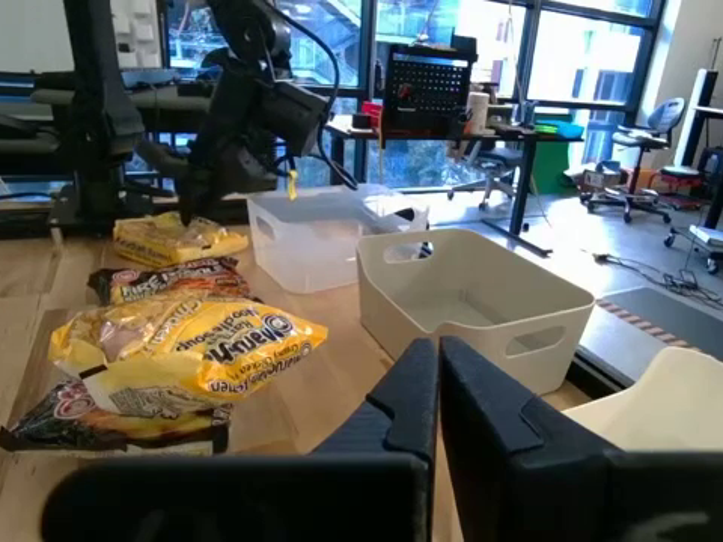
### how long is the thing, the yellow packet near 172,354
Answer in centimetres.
15.0 centimetres

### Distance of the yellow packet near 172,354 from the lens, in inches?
10.7 inches

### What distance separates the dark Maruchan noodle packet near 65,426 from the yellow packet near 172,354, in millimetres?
73 millimetres

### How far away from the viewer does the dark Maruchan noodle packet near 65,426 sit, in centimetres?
27.1 centimetres

